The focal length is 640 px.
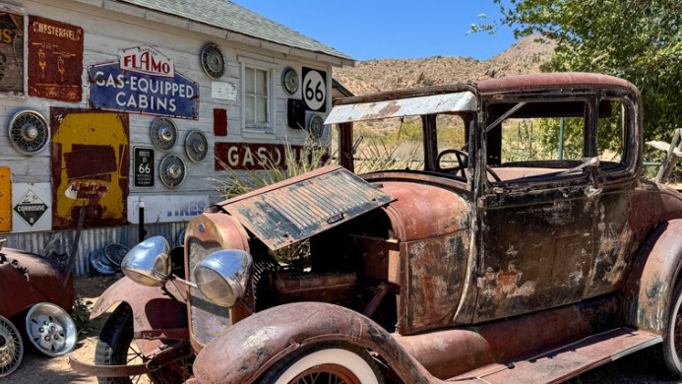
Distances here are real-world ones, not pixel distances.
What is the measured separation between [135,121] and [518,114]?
6.21 metres

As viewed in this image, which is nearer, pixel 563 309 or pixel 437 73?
pixel 563 309

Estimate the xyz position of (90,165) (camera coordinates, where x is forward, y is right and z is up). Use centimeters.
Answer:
(862, -322, 33)

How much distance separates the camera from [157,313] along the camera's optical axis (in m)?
3.92

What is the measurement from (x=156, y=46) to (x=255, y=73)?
1899mm

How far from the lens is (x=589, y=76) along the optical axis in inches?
161

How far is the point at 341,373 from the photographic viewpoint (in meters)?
2.98

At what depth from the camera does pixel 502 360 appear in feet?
12.4

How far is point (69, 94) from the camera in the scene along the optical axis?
27.5 ft

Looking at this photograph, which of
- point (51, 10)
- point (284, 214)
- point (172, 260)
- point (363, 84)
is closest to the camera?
point (284, 214)

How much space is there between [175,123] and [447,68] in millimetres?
48917

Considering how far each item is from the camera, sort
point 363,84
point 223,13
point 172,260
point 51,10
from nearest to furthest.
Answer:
point 172,260 → point 51,10 → point 223,13 → point 363,84

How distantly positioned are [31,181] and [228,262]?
19.5 feet

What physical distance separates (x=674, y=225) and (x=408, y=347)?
235cm

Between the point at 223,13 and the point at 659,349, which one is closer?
the point at 659,349

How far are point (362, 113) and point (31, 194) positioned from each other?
18.2 ft

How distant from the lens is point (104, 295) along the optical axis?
420 cm

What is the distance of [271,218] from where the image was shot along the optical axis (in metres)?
3.40

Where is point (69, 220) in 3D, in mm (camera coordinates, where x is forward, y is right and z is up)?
(8411, -3404, -360)

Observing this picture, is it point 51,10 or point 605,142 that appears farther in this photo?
point 605,142

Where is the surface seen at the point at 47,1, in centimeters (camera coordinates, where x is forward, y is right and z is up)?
(812, -350, 228)

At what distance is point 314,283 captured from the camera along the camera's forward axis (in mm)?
3575

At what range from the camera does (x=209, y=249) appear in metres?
3.48
